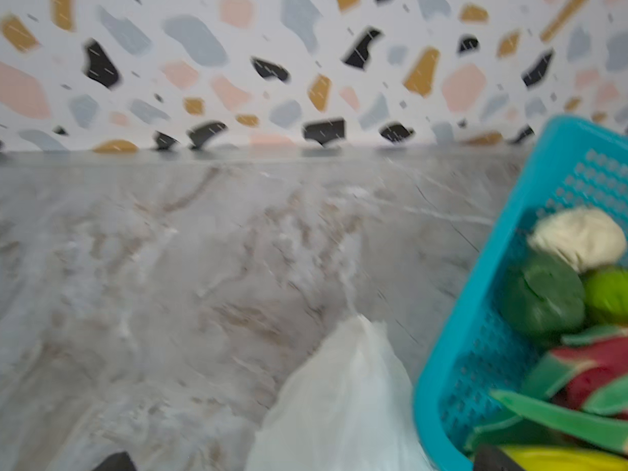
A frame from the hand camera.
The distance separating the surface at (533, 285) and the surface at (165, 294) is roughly 32.9 centimeters.
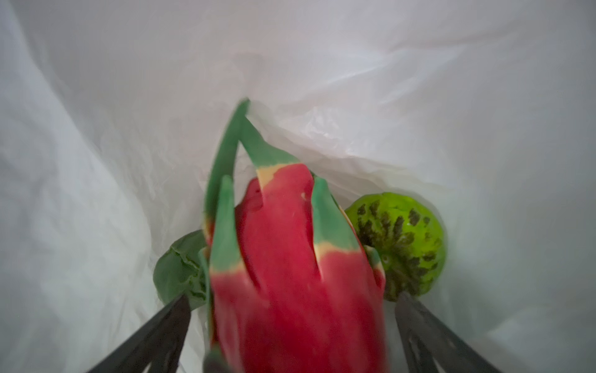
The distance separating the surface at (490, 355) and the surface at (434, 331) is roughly 15.2 centimeters.
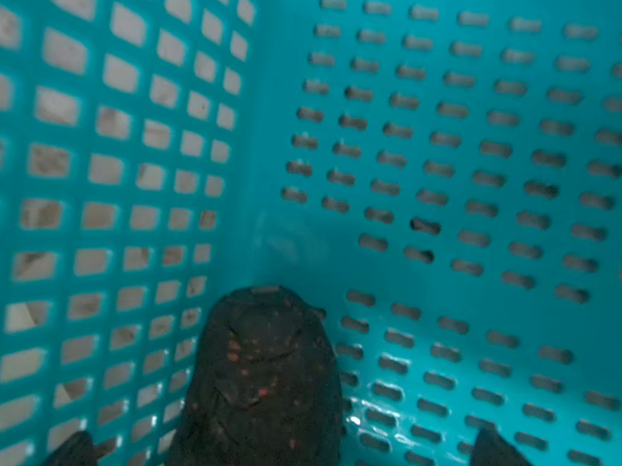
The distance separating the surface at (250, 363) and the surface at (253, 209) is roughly 5.8 centimeters.
